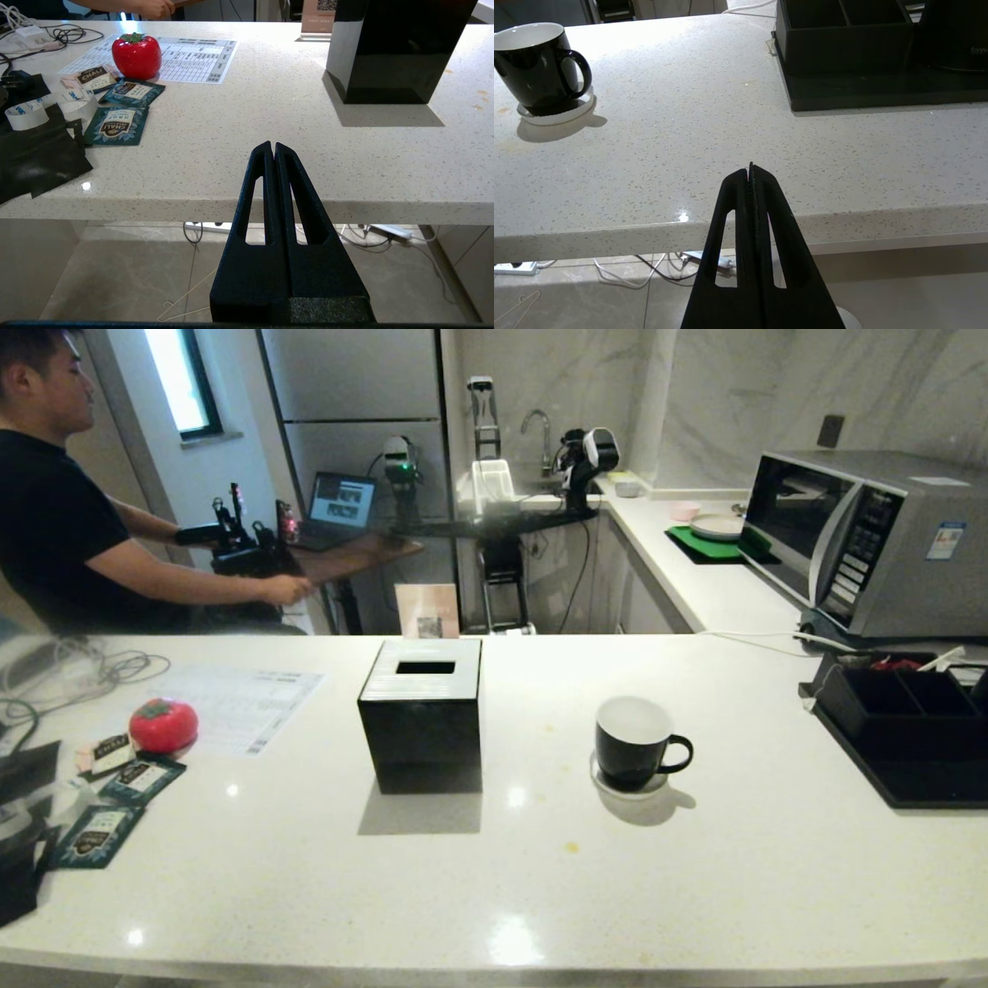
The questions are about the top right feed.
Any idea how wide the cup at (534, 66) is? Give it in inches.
3.4
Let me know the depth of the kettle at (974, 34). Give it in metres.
0.432
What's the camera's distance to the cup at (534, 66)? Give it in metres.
0.381
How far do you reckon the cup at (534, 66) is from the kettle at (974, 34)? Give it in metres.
0.537
